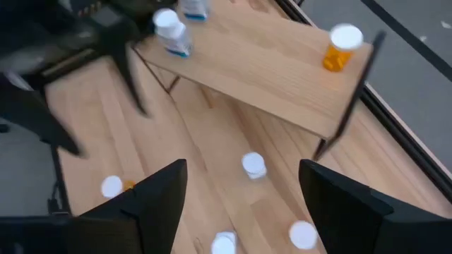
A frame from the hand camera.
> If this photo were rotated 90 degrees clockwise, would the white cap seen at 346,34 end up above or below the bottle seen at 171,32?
below
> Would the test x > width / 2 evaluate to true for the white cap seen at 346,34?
yes
